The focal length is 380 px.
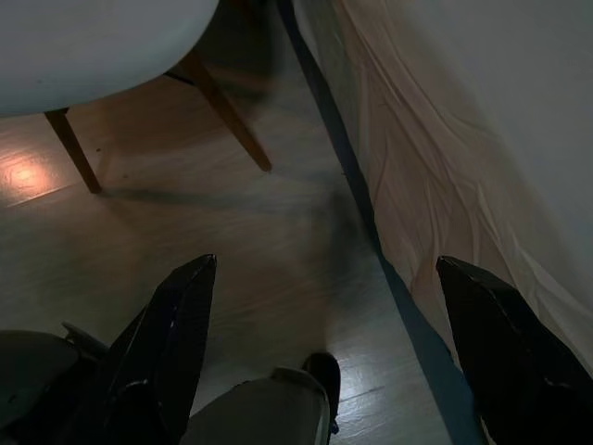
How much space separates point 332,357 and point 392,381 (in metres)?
0.106

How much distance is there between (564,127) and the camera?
0.234 meters

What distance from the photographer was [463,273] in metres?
0.095

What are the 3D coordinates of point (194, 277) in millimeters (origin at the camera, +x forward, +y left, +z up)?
(89, 24, -15)

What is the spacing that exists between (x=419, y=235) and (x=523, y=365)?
11.99 inches

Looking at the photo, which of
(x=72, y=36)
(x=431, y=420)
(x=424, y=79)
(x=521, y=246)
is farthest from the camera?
(x=431, y=420)

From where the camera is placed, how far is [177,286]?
83 millimetres

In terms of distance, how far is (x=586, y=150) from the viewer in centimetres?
22.6

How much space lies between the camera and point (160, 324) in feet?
0.240

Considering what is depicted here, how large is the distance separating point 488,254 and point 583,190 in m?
0.071

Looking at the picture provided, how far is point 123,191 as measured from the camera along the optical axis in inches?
31.02

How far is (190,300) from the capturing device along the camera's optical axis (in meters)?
0.084

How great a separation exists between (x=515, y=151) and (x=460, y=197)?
51 mm

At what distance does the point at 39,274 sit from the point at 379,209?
2.374ft

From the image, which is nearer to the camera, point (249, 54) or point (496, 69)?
point (496, 69)

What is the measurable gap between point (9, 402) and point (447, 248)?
1.173 ft

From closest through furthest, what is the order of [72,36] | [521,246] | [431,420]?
1. [521,246]
2. [72,36]
3. [431,420]

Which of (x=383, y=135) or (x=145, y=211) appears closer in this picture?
(x=383, y=135)

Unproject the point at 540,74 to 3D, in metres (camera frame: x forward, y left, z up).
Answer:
(0.251, -0.167, 0.096)

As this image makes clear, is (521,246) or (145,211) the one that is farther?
(145,211)

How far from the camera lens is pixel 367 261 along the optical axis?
26.34 inches

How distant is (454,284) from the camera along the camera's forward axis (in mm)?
100

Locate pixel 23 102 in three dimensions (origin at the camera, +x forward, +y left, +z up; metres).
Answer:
(0.373, 0.274, 0.114)
